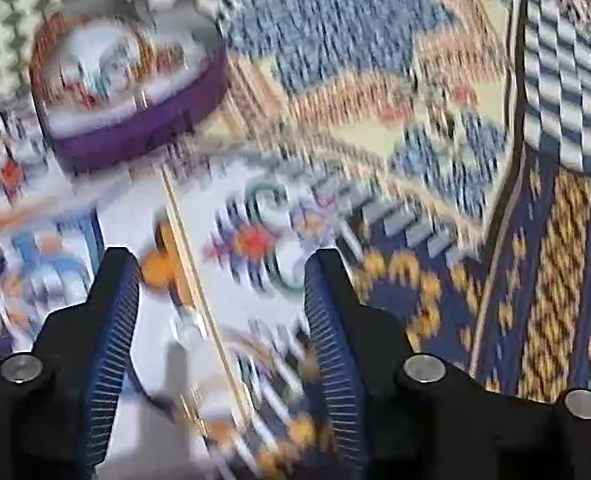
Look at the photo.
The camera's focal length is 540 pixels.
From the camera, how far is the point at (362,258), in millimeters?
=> Around 211 mm.
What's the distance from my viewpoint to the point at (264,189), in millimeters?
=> Around 216 mm.
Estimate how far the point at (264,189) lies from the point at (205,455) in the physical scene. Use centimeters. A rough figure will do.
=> Around 10 cm.
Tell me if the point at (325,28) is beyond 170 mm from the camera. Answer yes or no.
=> Yes.
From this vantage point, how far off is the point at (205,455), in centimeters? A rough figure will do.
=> Around 16 cm.
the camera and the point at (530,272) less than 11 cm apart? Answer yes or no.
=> No.
